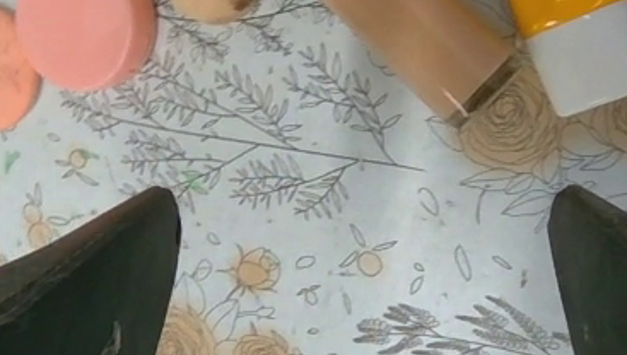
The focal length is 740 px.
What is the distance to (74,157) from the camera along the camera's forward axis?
317 millimetres

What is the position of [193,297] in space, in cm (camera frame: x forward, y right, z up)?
(30.8, -4.8, -4.8)

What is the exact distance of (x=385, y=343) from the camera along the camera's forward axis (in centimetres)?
27.9

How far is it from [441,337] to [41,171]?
0.596 ft

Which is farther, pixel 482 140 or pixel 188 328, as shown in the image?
pixel 188 328

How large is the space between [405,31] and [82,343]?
0.15 meters

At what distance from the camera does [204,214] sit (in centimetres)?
29.8

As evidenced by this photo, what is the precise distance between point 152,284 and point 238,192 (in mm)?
155

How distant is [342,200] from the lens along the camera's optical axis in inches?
10.77

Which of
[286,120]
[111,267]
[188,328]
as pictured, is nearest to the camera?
[111,267]

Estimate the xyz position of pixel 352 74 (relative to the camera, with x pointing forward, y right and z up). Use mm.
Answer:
(261, 14, 37)

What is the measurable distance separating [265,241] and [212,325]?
4.5 cm

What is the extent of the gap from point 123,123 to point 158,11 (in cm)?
4.9

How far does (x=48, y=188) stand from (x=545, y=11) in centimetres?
22.1

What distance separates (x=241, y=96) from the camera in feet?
0.92

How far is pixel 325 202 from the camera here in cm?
27.6

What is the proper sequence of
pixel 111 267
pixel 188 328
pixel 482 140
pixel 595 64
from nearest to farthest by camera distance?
1. pixel 111 267
2. pixel 595 64
3. pixel 482 140
4. pixel 188 328

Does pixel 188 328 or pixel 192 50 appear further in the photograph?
pixel 188 328

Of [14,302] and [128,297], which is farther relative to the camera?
[128,297]

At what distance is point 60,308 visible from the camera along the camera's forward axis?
96 mm

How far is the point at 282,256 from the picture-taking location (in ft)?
0.95

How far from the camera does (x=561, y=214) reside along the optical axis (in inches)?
5.49

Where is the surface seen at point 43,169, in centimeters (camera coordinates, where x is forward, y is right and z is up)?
(32.5, -11.5, 0.4)
